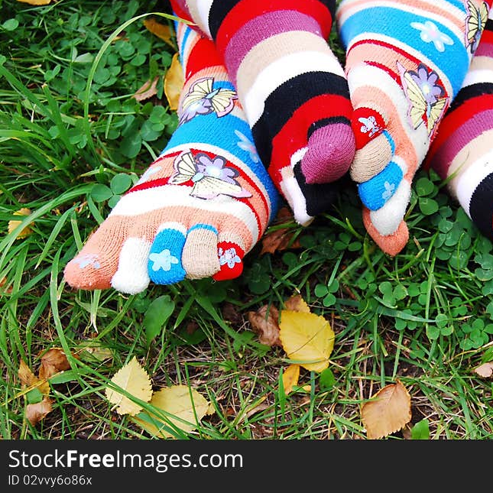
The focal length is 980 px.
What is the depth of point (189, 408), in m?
0.59
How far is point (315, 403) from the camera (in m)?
0.59
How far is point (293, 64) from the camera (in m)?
0.57
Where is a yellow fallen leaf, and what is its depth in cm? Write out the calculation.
Location: (176, 410)
Edges: (137, 423), (205, 400)
Apparent span = √((205 − 137)² + (423 − 400)²) = 72 px
True span ≈ 4.3 cm
Distance = focal length × true span ÷ apparent span = 980 × 4.3 ÷ 72 = 58.5 cm
